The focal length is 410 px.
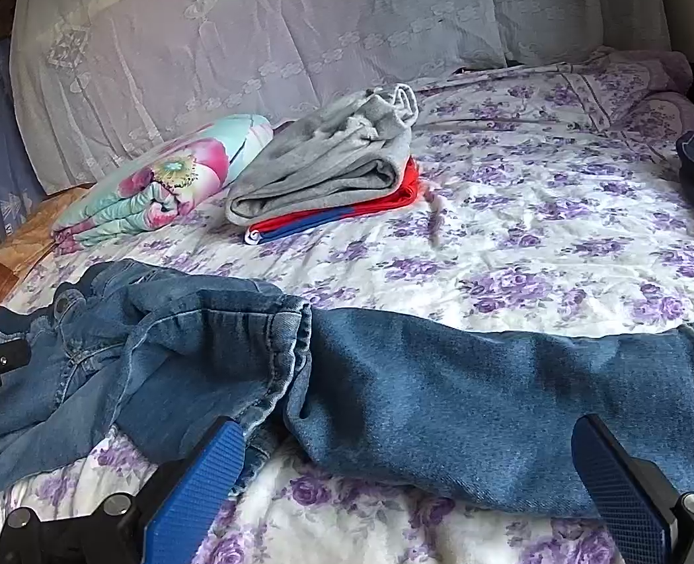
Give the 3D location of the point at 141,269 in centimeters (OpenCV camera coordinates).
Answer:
(-25.6, -1.8, 45.8)

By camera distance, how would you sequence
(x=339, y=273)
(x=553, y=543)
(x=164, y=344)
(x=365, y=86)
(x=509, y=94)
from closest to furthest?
1. (x=553, y=543)
2. (x=164, y=344)
3. (x=339, y=273)
4. (x=509, y=94)
5. (x=365, y=86)

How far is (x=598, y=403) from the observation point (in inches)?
5.75

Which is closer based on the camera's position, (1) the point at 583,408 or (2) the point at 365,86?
(1) the point at 583,408

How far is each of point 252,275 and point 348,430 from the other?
278 millimetres

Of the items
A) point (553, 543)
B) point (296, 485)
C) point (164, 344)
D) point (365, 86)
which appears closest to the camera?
point (553, 543)

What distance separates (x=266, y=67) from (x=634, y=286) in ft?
3.232

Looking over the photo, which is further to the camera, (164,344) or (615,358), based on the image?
(164,344)

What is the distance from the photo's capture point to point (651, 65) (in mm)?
587

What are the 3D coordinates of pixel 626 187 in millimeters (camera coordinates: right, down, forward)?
(335, -122, 399)

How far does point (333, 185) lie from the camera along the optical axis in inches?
19.04

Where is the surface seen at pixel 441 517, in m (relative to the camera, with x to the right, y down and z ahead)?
(0.037, 0.099, 0.147)

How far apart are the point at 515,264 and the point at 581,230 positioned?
0.310ft

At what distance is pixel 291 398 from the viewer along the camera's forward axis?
0.201m

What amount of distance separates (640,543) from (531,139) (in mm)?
710

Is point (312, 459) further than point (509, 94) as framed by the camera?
No

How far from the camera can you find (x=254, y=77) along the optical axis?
949mm

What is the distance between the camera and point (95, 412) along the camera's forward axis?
0.814 ft

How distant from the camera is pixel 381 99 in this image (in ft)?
1.512

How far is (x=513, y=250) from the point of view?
1.104ft

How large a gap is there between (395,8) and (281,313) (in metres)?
0.868

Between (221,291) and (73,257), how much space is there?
2.359 ft

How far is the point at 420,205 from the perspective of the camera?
0.476m
